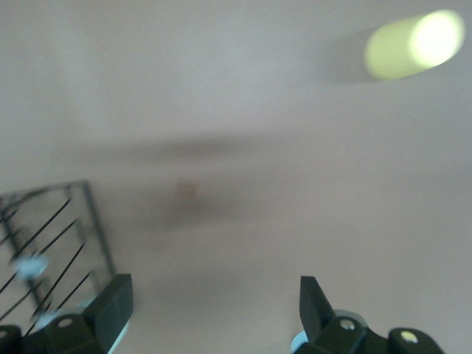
Side offset from my fingertips to the holder at x=51, y=236? I need it in centimeters. Leave out the unit. Count right as positive.
=> -26.8
Advance the TCP 10 centimeters along its approach direction: would it remain short of the holder at x=51, y=236? True or false?
=> True
